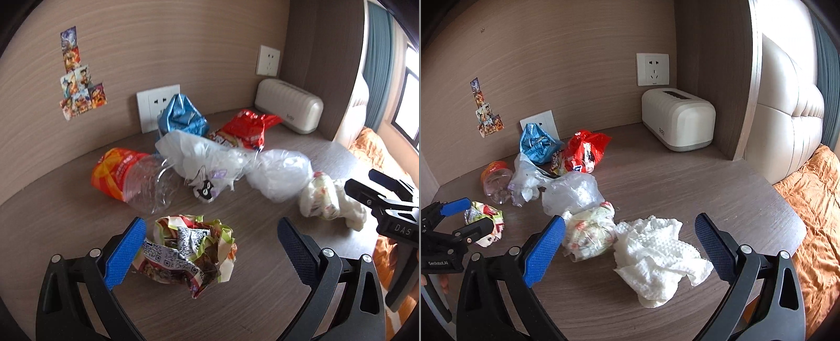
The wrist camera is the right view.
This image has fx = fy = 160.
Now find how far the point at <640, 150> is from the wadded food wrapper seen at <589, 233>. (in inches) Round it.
~8 inches.

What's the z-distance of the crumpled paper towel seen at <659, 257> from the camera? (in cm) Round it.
~11 centimetres.

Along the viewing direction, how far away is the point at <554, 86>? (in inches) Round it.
~12 inches.

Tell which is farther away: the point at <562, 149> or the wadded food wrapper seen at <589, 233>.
The point at <562, 149>.

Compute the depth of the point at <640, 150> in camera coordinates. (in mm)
~308 millimetres.

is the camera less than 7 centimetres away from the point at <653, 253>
No.

